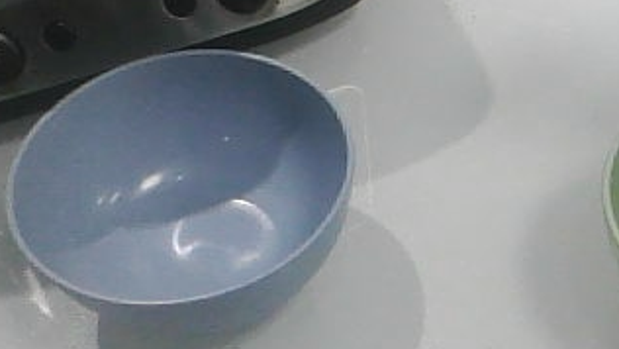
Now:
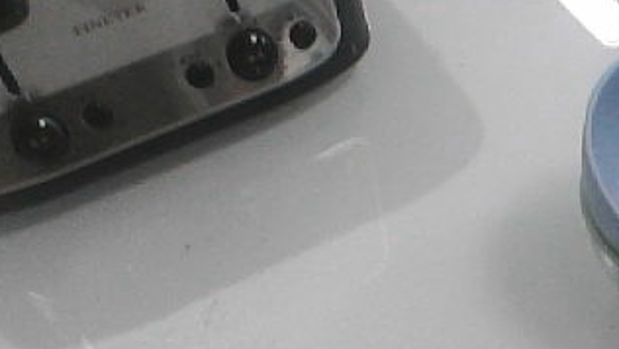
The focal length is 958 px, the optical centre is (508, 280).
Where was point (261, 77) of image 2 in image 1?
[250, 10]
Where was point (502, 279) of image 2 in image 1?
[500, 265]
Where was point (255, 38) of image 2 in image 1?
out of view
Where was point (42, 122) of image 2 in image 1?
out of view
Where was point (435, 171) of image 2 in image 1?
[435, 135]
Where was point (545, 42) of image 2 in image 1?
out of view
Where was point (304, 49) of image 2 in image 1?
out of view
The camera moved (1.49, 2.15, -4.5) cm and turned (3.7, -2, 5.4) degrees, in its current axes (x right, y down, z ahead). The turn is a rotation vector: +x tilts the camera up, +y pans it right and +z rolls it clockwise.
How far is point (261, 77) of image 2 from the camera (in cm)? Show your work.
In image 1: (250, 10)
Lens distortion: small
Without the rotation = (250, 10) rotated by (-3.7, 2, -5.4) degrees = (268, 101)
Parallax in y = 101 - 77 = 24 px
Pixels from centre = 101 - 280 = -179 px
Depth = (focal length * move down - pixels from centre * move ahead) / parallax = (958 * 2.15 - (-179) * (-4.5)) / 24 = (2059.7 - 805.5) / 24 = 1254.2 / 24 = 52.3 cm
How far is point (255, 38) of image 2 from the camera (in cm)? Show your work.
In image 1: out of view, so can't triangulate
Depth by eye: about 51.1 cm
